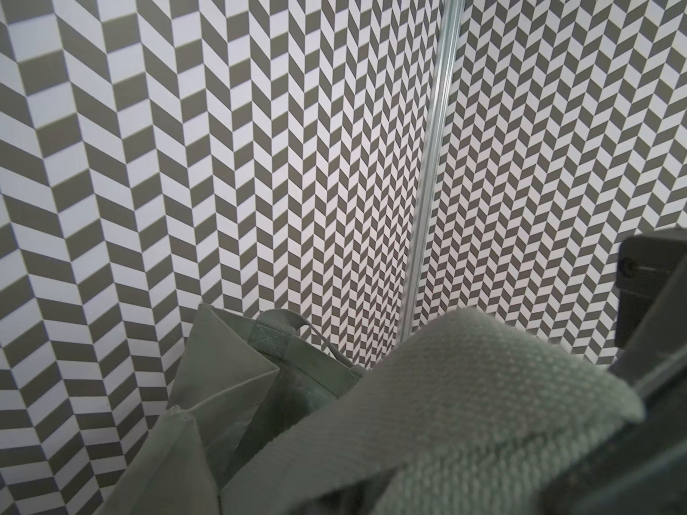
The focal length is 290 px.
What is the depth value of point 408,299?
75.4cm.
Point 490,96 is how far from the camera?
56.2cm.
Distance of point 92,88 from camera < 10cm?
No.
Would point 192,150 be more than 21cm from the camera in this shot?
Yes.
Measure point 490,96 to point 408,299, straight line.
47.2cm.
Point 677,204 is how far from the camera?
40.2cm.
